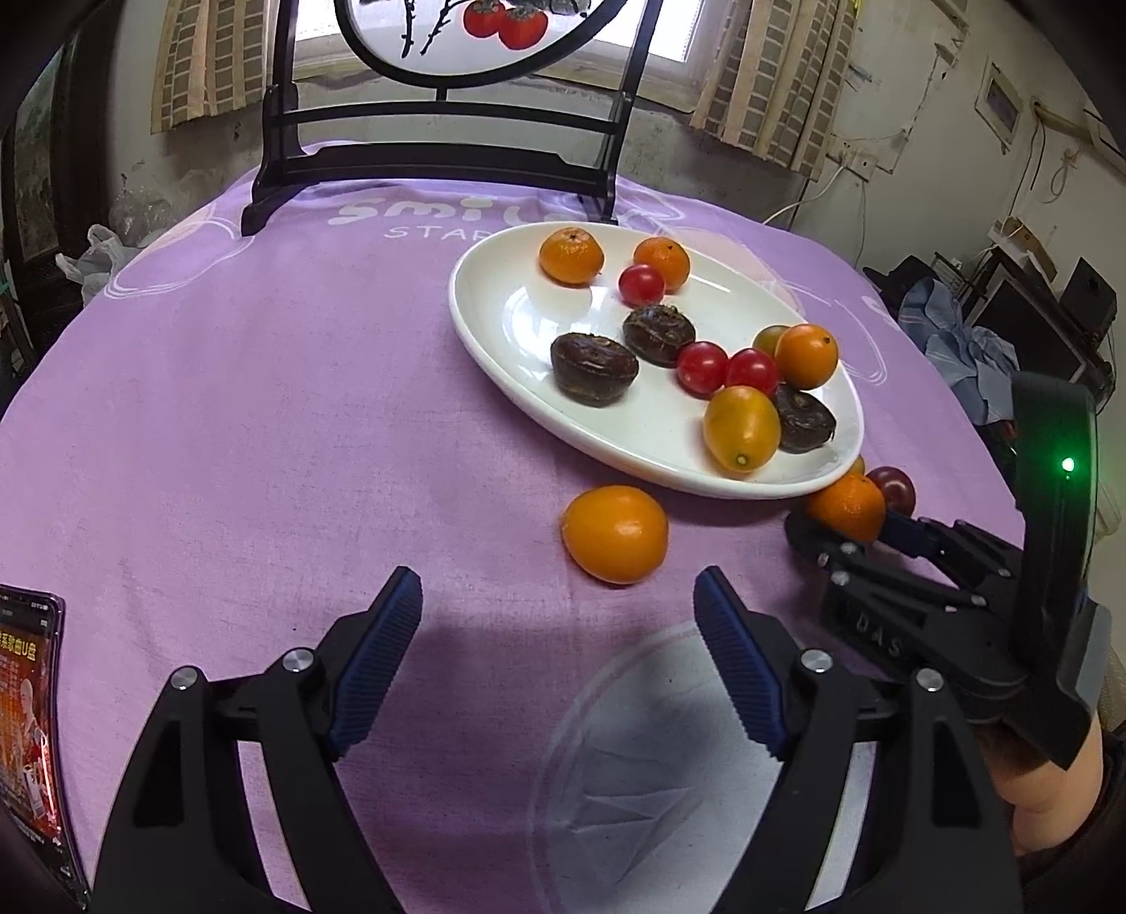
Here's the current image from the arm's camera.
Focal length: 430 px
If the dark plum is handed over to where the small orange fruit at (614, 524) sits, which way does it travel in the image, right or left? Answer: Left.
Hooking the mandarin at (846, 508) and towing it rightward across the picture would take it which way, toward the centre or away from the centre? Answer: Away from the centre.
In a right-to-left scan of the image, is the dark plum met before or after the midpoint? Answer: Before.
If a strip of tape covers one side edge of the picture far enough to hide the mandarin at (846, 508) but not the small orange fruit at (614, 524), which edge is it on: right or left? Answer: Right.
